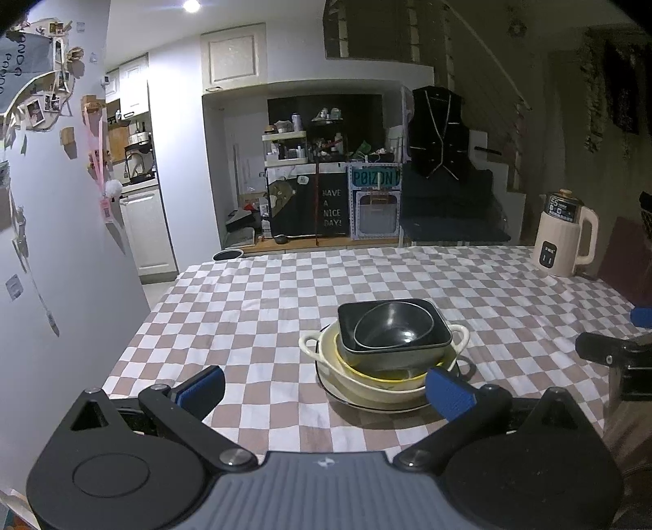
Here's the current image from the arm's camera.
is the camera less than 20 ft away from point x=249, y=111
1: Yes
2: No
1
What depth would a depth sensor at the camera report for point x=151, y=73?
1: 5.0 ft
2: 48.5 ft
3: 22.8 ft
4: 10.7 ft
1
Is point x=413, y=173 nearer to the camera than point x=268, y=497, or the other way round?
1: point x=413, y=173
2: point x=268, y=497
2
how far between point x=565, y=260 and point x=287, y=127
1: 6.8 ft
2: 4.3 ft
1
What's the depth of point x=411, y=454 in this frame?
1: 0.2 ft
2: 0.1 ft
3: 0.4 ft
1
